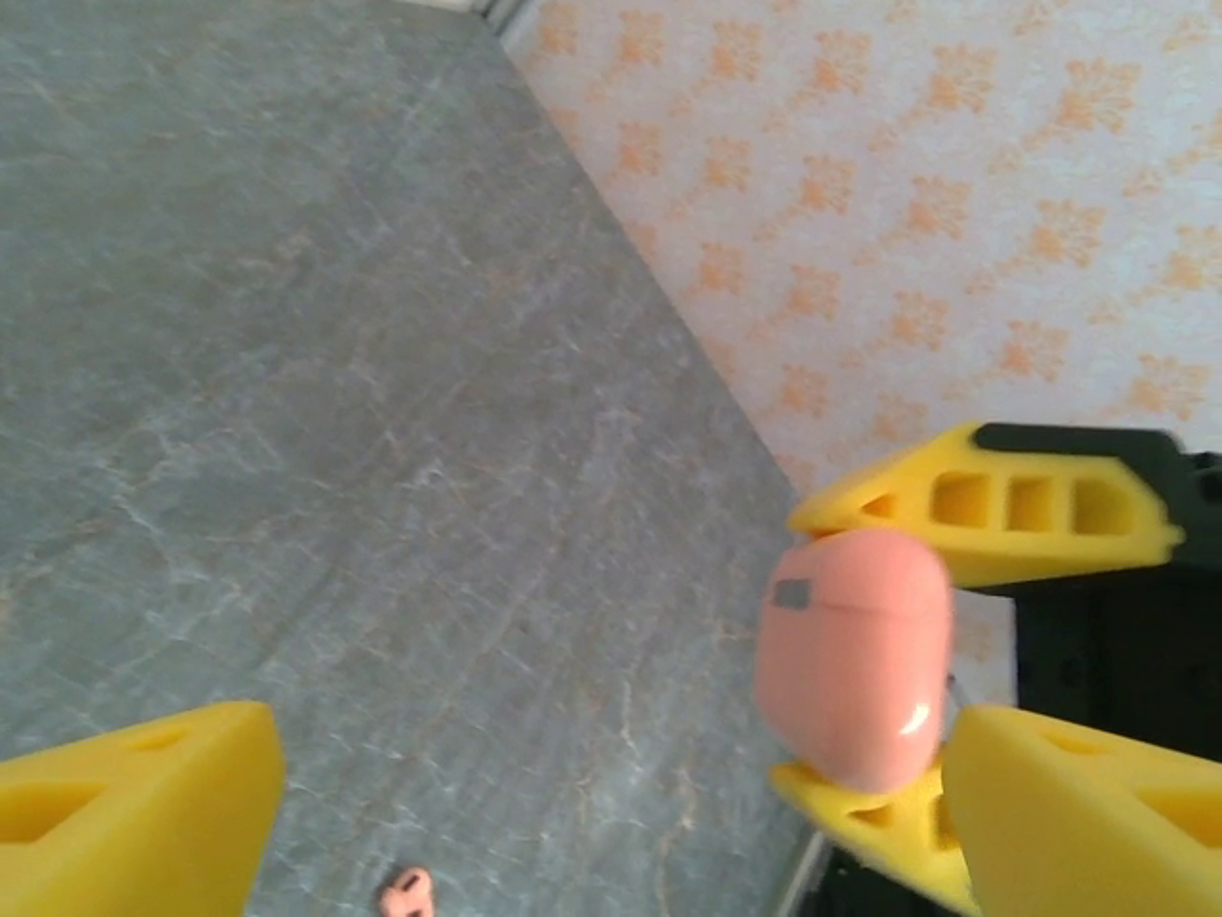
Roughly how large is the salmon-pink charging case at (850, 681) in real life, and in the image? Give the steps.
Real span ≈ 4.2 cm
Endpoints: (840, 785), (865, 529)
Span in the image = √((865 − 840)² + (785 − 529)²) = 257 px
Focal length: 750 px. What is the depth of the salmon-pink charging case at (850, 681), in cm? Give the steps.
Distance = focal length × real span ÷ span in the image = 750 × 4.2 ÷ 257 = 12.3 cm
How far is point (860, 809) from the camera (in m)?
0.131
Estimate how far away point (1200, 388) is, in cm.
55.7
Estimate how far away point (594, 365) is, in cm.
57.9
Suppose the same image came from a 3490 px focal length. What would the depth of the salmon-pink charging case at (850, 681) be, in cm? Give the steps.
Distance = focal length × real span ÷ span in the image = 3490 × 4.2 ÷ 257 = 57.0 cm
